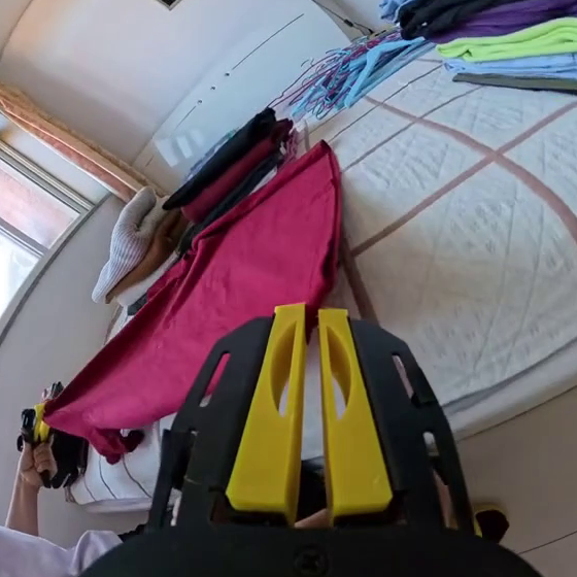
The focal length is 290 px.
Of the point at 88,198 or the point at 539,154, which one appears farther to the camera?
the point at 88,198

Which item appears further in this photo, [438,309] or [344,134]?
[344,134]

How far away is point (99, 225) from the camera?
1883 millimetres

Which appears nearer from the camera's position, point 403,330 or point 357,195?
point 403,330

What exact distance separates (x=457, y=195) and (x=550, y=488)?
2.302ft

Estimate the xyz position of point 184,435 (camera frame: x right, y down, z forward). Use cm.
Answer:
(-2.9, 3.9, 7.0)

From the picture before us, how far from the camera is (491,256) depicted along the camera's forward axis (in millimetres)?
194

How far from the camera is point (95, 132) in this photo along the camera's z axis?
6.684 ft

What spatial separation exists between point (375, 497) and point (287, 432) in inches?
1.09

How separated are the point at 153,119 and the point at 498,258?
8.692 feet

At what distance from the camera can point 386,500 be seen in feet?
0.164

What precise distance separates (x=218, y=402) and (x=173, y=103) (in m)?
2.613

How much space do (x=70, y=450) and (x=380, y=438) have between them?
989 millimetres

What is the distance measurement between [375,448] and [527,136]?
0.336m

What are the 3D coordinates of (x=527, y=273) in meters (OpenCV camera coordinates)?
(0.180, -0.020, 0.176)

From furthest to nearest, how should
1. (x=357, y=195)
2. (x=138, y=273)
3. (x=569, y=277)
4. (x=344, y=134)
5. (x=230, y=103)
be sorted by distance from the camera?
(x=230, y=103)
(x=138, y=273)
(x=344, y=134)
(x=357, y=195)
(x=569, y=277)

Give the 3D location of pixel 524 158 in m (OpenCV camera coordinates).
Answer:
(0.216, -0.137, 0.206)

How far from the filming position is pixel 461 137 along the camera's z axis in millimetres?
288

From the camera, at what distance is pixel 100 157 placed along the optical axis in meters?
1.945

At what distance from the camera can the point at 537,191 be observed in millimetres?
184

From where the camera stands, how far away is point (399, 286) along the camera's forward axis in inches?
9.49

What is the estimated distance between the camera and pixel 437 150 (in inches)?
11.98

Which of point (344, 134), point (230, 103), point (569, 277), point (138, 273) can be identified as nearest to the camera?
point (569, 277)
